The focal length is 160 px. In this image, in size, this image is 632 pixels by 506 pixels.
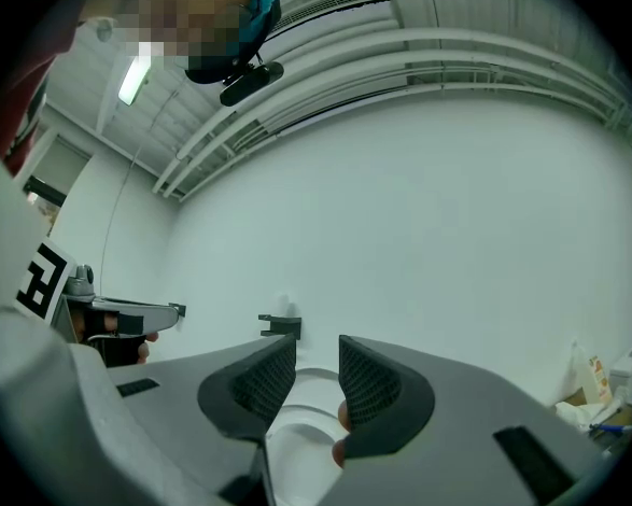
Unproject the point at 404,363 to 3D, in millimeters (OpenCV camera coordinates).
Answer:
(42, 52, 62)

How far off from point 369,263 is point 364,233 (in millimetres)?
131

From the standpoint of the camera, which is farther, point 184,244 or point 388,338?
point 184,244

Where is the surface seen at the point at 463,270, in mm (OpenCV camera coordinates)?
(503, 58, 433)

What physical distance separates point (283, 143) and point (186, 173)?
4.037 feet

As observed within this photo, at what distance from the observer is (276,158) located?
3.827 ft

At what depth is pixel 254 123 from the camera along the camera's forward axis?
4.017ft

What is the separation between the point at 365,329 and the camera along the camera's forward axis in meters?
0.515

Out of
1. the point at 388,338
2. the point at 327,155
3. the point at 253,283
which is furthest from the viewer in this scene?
the point at 327,155

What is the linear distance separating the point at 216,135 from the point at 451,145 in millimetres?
1800

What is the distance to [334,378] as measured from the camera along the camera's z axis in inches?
14.23

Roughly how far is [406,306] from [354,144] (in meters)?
0.912

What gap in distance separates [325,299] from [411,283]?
0.324m

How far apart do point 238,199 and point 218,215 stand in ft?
0.846

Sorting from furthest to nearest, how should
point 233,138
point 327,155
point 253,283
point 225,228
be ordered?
1. point 233,138
2. point 225,228
3. point 327,155
4. point 253,283

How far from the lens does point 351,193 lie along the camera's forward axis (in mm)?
741

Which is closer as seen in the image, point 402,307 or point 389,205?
point 402,307

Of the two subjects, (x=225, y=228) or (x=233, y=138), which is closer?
(x=225, y=228)

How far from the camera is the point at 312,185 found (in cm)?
87.1

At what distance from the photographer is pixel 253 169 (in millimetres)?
1263

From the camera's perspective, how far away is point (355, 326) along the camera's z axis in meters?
0.533

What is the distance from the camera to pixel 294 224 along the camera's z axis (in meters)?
0.825

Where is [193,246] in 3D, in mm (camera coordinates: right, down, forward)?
(-1129, -70, 1286)
